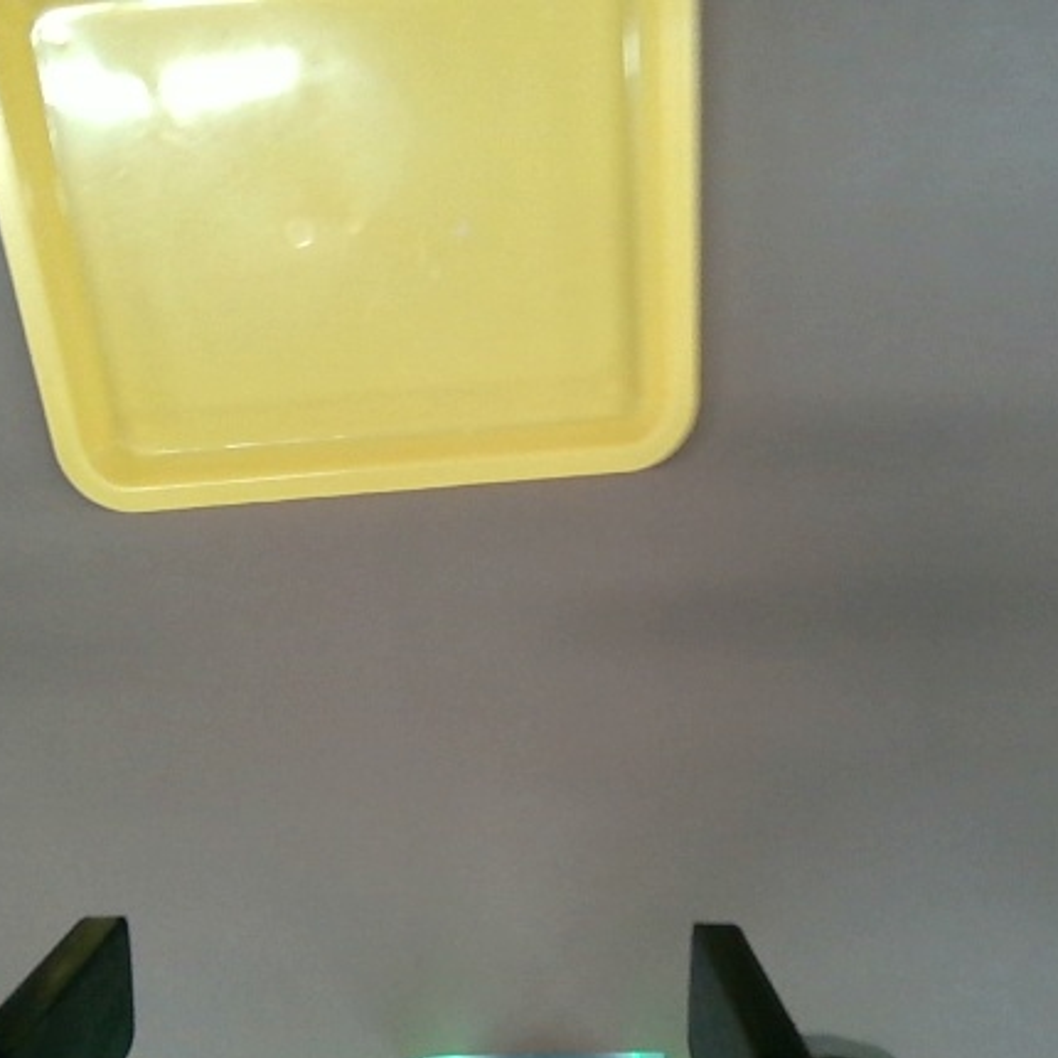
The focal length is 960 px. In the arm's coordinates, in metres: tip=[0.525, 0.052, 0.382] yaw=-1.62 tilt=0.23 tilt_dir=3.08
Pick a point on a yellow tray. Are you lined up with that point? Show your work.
Yellow tray: at (338, 244)
Spot straight below the gripper: (457, 469)
Error right in the image: about -0.059 m
Error up in the image: about 0.116 m
Image right, in the arm's axes = (cos(yaw), sin(yaw)) = (cos(-1.62), sin(-1.62)) = (-0.049, -0.999)
Image up, in the arm's axes = (-sin(yaw), cos(yaw)) = (0.999, -0.049)
Move = error right * image right + error up * image up = -0.059 * (-0.049, -0.999) + 0.116 * (0.999, -0.049) = (0.119, 0.053) m
Target = tip + move = (0.525, 0.052) + (0.119, 0.053) = (0.644, 0.105) m
Length of the move = sqrt(0.119^2 + 0.053^2) = 0.130 m
Lined up (within 0.02 m)? 0.130 >= 0.02, so no
